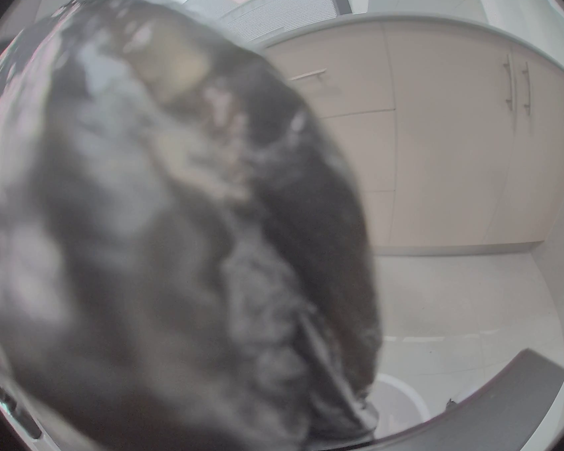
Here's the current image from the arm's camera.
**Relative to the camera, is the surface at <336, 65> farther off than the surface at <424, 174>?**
No

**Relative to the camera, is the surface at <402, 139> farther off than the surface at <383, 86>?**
Yes

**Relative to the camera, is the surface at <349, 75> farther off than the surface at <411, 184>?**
No

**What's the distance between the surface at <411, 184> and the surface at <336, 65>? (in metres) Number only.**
0.383

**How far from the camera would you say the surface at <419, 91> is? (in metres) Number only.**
0.260

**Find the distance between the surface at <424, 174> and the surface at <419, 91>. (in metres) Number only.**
0.227

